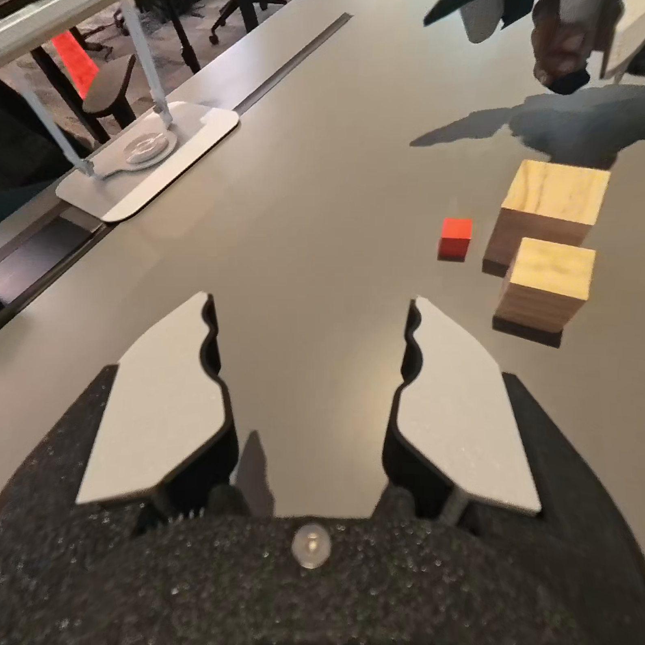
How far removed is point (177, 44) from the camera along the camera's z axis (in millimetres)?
2816

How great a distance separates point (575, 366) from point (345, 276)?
16.4cm

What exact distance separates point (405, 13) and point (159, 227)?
0.518 m

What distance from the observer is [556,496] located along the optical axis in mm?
62

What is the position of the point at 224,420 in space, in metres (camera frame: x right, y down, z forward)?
(-0.022, 0.022, 0.072)

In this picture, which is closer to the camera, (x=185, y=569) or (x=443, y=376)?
(x=185, y=569)

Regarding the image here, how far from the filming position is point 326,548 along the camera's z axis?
0.166 feet

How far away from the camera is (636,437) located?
0.179 m

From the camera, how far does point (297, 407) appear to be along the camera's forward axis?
0.219 metres

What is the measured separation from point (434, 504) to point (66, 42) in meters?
3.548

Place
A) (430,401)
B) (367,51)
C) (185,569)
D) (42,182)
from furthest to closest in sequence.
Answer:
(42,182), (367,51), (430,401), (185,569)

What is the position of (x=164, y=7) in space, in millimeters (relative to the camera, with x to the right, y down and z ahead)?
(-1588, -3150, 3217)

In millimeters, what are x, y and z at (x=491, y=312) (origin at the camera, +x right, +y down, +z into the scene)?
(117, -7, 230)

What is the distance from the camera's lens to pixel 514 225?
0.217 m

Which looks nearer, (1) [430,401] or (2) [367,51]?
(1) [430,401]

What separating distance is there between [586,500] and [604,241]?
25.7 cm

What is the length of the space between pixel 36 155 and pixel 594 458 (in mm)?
956

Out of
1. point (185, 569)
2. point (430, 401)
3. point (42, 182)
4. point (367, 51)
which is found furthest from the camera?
point (42, 182)

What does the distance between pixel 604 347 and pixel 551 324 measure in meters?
0.033

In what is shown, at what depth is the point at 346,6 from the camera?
57.3 centimetres

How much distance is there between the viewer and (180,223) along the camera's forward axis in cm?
34.3

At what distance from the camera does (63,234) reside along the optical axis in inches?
14.57

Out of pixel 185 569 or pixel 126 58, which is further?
pixel 126 58
